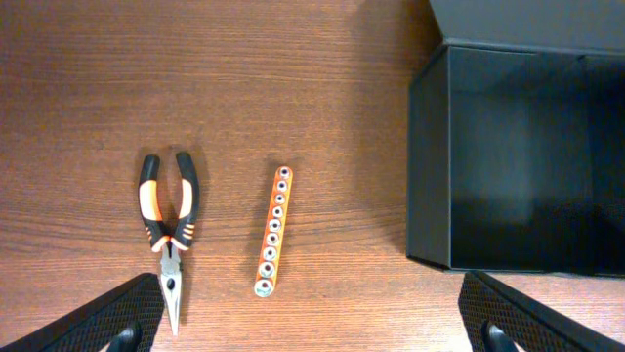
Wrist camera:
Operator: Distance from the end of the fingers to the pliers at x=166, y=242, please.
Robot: It measures 23.7cm.
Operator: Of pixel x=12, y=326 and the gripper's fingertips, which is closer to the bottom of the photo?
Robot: Pixel x=12, y=326 is closer to the bottom edge than the gripper's fingertips.
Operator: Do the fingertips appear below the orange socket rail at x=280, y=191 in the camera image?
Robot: Yes.
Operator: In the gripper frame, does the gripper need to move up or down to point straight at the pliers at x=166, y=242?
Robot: Shift down.
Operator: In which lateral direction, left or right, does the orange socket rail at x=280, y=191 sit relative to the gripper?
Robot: The answer is left.
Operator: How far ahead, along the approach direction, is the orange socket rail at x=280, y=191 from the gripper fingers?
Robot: Approx. 19.1cm.
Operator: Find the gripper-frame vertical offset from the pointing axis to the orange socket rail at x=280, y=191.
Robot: Go 7.1cm down.
